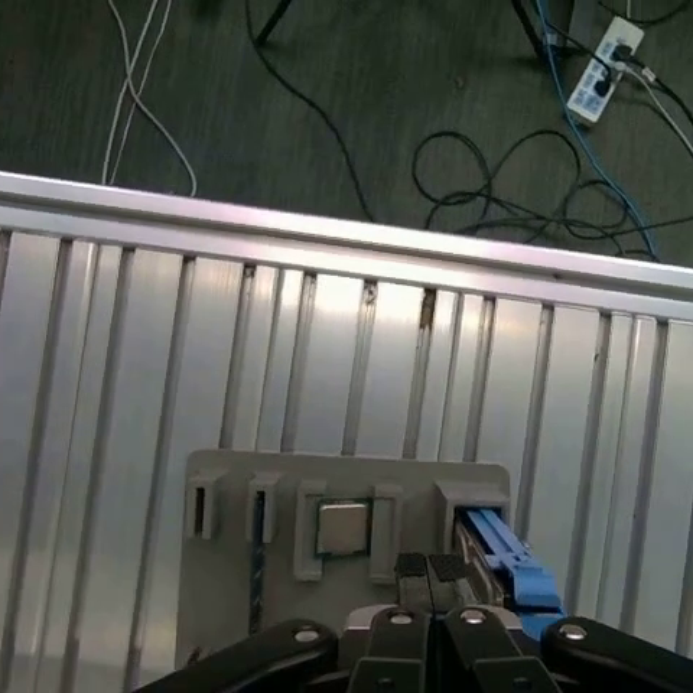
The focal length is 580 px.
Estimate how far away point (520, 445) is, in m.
0.380
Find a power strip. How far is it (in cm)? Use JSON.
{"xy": [607, 80], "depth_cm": 122.7}
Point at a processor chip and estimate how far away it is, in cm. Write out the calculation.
Position in the image: (342, 526)
Edge pixels: (342, 501), (342, 556)
Size in the image = 556 - 501 = 55 px
True size ≈ 3.4 cm
Distance = focal length × true size / size in the image = 580 × 3.4 / 55 = 35.9 cm
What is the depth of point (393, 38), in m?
1.237
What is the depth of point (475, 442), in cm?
38.1
